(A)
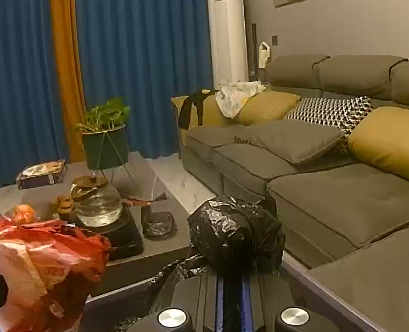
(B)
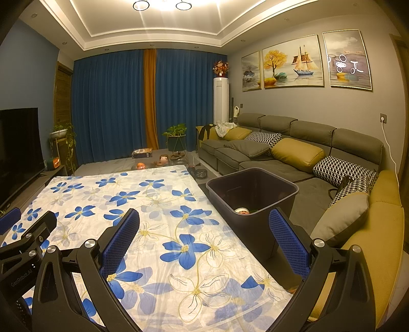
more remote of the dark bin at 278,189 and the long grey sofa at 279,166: long grey sofa
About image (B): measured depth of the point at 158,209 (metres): 0.45
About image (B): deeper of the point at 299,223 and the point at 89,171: point at 89,171
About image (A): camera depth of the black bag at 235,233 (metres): 0.10
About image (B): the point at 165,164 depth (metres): 1.36
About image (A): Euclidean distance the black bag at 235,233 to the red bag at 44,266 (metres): 0.09
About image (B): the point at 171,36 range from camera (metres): 2.31
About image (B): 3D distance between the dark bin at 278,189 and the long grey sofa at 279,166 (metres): 1.20
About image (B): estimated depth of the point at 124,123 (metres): 2.98
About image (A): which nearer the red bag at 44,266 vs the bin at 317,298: red bag
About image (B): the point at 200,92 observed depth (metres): 3.35
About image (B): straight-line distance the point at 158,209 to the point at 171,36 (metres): 3.37
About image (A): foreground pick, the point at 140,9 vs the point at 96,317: point at 96,317
